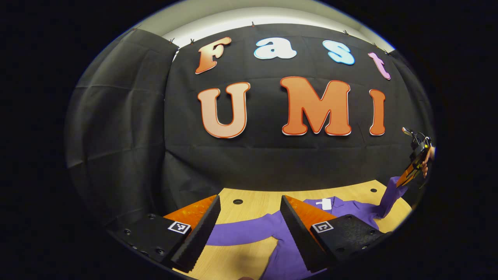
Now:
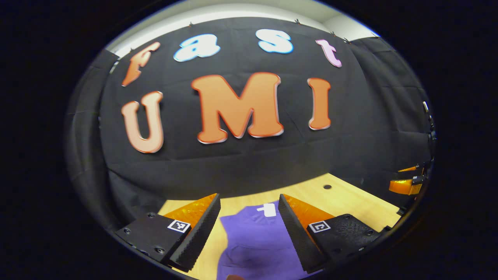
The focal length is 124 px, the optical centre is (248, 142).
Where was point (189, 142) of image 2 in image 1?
[269, 133]
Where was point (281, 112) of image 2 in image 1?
[350, 116]
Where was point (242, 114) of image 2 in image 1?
[322, 114]
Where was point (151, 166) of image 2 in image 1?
[223, 150]
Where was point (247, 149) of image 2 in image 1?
[320, 145]
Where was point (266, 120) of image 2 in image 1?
[339, 121]
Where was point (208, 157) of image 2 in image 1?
[286, 148]
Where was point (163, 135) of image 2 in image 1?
[246, 122]
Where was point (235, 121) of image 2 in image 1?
[316, 119]
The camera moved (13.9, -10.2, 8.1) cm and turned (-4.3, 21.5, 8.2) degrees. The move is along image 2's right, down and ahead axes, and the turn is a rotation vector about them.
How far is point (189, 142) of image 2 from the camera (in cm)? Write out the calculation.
Same point in image 1: (269, 133)
Lens distortion: too large to triangulate
Depth ≈ 51.0 cm
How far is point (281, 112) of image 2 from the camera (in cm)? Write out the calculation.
Same point in image 1: (350, 116)
Lens distortion: too large to triangulate
Depth ≈ 52.0 cm
